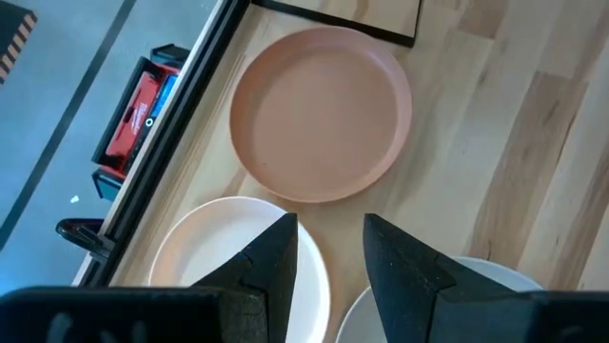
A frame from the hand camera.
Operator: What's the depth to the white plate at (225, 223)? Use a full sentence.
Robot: The distance from the camera to the white plate at (225, 223) is 33.0 centimeters.
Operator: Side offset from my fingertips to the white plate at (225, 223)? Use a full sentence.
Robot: Lining my fingers up with the white plate at (225, 223) takes a sideways move of 9.8 centimeters left.
